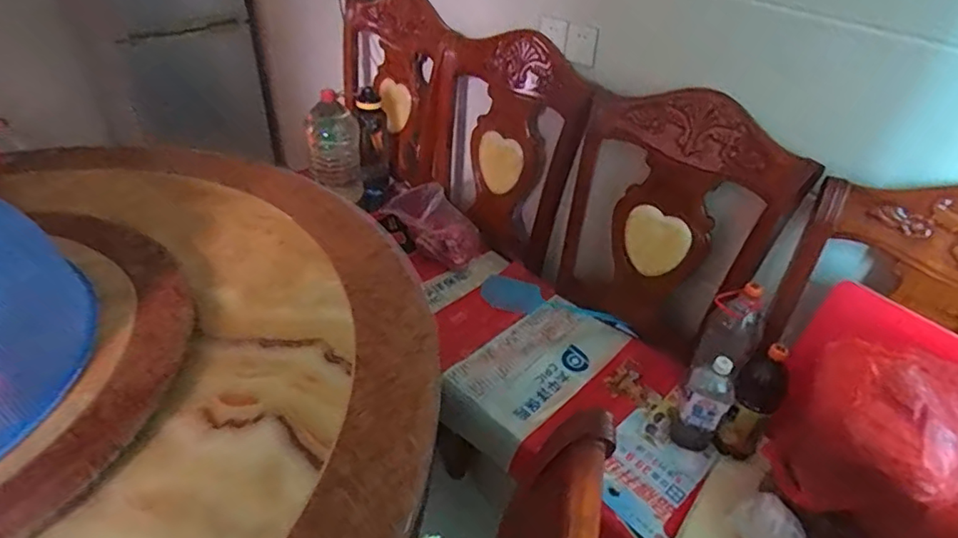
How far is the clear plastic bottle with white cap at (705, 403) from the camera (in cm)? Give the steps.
Edge pixels: (724, 355), (685, 448)
Physical size ≈ 19.9 cm
Size in the image = √((724 - 685)² + (448 - 355)²) = 101 px
Focal length ≈ 550 px
Depth = focal length × physical size / size in the image = 550 × 19.9 / 101 = 108.4 cm
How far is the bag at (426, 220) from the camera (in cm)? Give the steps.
Edge pixels: (401, 189), (473, 259)
Physical size ≈ 28.1 cm
Size in the image = √((473 - 401)² + (259 - 189)²) = 100 px
Depth = focal length × physical size / size in the image = 550 × 28.1 / 100 = 154.6 cm
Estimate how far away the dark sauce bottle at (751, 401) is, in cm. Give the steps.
Edge pixels: (782, 344), (724, 454)
Physical size ≈ 24.0 cm
Size in the image = √((782 - 724)² + (454 - 344)²) = 124 px
Depth = focal length × physical size / size in the image = 550 × 24.0 / 124 = 106.5 cm
